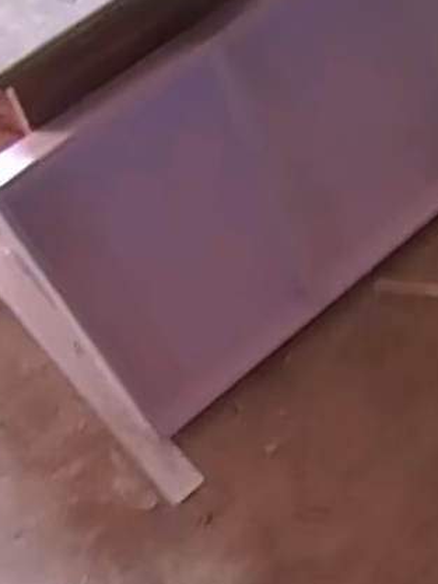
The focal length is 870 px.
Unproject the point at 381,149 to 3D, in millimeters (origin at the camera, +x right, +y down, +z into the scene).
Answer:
(289, -253, 1535)

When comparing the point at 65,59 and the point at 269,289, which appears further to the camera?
the point at 269,289

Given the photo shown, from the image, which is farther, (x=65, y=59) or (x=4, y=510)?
(x=4, y=510)

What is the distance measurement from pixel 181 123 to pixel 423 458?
675mm

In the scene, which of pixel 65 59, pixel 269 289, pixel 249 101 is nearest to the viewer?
pixel 65 59

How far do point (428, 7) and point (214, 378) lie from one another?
2.412ft

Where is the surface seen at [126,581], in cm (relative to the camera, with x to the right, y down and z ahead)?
(-14.6, 46.4, 141.6)

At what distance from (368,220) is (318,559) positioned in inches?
23.36

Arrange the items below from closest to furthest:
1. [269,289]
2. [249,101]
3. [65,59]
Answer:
[65,59] < [249,101] < [269,289]

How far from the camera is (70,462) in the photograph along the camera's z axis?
4.929 ft

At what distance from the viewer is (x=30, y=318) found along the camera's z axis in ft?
5.28

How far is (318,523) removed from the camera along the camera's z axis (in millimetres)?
1437

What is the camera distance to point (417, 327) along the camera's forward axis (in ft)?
4.99

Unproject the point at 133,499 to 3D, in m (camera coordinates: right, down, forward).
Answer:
(-0.138, 0.341, 1.453)

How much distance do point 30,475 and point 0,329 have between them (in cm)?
27.8

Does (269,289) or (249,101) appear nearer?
(249,101)

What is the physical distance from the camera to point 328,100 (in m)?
1.44

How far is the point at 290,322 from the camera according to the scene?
5.027ft

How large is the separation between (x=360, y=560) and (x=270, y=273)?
19.57 inches

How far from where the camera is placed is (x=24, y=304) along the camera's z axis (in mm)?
1613

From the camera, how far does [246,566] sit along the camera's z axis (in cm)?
141.8

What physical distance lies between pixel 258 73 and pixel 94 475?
0.71 m

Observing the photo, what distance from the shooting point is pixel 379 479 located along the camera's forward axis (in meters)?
1.45
